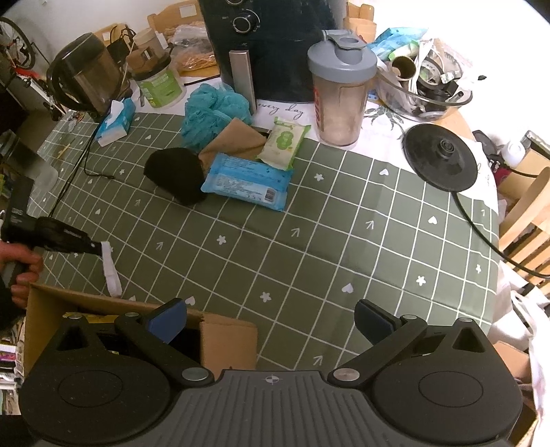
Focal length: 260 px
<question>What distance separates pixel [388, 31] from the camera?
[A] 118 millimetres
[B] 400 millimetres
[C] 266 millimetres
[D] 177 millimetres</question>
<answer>C</answer>
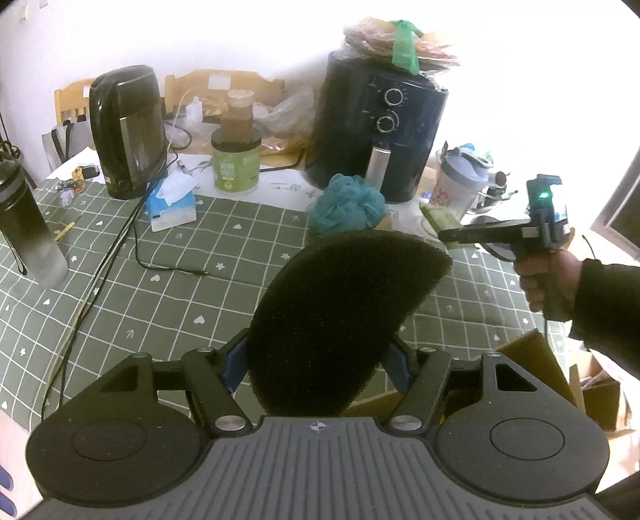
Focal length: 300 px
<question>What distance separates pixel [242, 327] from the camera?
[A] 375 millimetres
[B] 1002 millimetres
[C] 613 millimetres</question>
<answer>A</answer>
